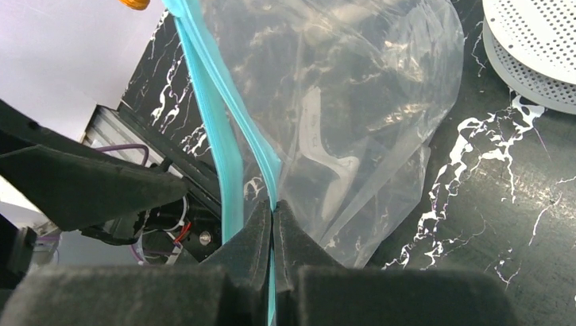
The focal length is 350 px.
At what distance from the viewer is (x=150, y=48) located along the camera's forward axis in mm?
647

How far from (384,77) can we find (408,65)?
0.020m

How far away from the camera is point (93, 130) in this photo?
0.691 metres

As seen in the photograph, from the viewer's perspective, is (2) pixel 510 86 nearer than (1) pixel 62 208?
No

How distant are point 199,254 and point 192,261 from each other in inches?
0.90

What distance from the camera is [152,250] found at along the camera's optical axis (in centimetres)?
52.8

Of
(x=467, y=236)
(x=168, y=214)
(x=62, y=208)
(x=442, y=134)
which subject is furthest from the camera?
(x=168, y=214)

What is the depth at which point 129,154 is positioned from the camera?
612mm

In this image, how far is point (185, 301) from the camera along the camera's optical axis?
1.23 inches

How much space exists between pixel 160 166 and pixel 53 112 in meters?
0.262

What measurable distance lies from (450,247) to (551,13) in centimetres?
22.0

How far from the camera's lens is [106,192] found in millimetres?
186

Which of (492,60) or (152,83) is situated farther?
(152,83)

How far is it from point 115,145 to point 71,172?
1.640ft

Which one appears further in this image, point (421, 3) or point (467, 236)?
point (467, 236)

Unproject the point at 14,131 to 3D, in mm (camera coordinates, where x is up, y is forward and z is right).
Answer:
(14, 152, -125)

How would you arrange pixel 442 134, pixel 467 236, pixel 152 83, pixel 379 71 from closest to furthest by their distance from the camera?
pixel 379 71
pixel 467 236
pixel 442 134
pixel 152 83

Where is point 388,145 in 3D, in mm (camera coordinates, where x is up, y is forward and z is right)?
(12, 242, 70)

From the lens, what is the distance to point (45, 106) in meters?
0.613

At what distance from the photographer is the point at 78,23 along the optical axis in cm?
58.5

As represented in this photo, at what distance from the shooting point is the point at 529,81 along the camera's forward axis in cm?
33.4

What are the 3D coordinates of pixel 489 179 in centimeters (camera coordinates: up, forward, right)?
(-1.6, 33.8, 19.5)
